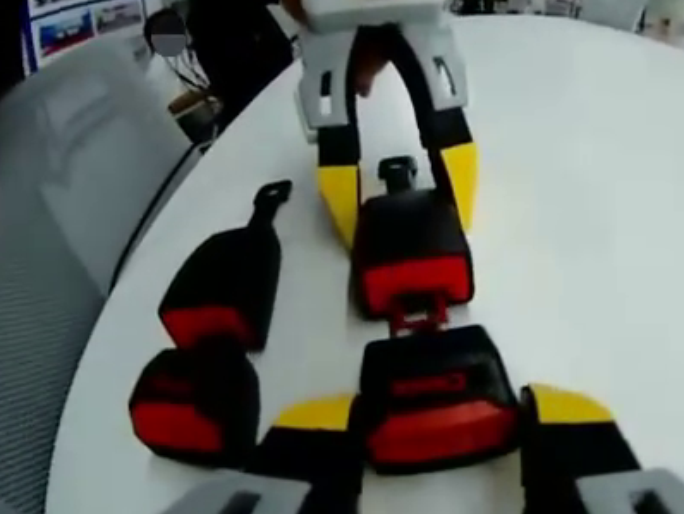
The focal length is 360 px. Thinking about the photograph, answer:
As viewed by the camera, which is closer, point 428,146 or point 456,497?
point 456,497

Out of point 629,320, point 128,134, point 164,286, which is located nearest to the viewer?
point 629,320

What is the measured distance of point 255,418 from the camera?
5.16 inches

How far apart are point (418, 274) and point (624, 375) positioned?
0.312 ft

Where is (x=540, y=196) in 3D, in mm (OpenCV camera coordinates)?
(124, -38, 203)

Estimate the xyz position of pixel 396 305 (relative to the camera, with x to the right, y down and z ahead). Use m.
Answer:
(0.022, 0.020, 0.149)

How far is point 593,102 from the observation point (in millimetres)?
318

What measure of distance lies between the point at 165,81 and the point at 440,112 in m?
1.723

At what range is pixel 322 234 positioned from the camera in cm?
22.1

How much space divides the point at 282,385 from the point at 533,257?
136mm

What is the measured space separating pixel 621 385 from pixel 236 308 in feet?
0.513

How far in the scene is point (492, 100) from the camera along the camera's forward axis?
1.160 ft

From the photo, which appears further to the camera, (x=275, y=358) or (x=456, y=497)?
(x=275, y=358)

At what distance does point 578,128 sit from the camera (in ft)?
0.886

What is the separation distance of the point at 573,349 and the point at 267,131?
1.248 ft

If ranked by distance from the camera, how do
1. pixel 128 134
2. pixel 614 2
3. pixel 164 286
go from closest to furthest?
pixel 164 286 → pixel 128 134 → pixel 614 2

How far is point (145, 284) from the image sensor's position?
0.226 metres

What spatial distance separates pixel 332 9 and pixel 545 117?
0.860 ft

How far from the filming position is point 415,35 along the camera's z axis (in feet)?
0.552

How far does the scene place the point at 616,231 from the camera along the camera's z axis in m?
0.164

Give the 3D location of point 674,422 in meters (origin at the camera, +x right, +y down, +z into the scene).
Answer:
(0.118, 0.067, 0.083)

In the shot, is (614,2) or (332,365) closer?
(332,365)

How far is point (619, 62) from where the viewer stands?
0.456 m
